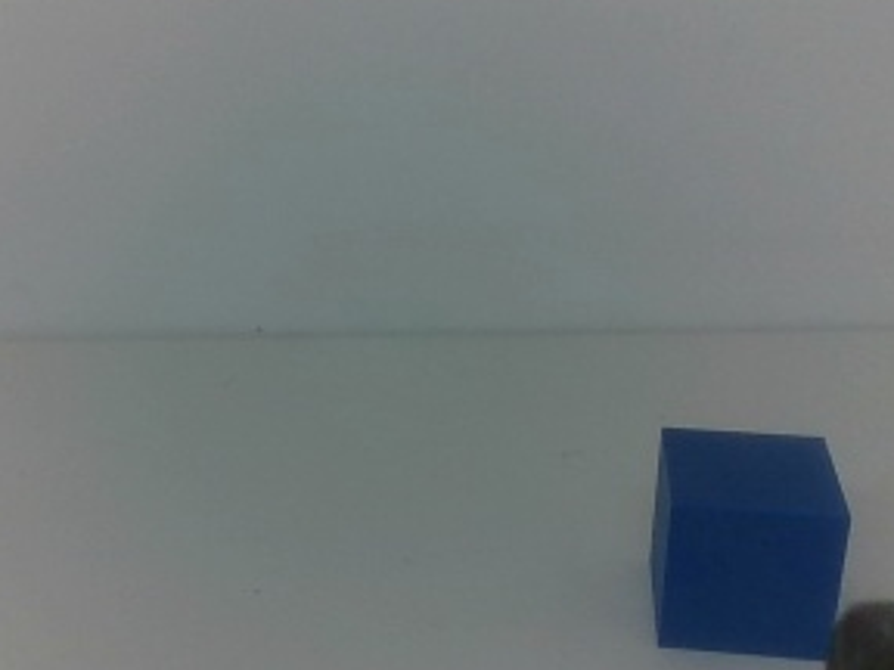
[INFO] the blue cube width: 5.4 centimetres
[INFO] distance camera to the blue cube: 40.9 centimetres
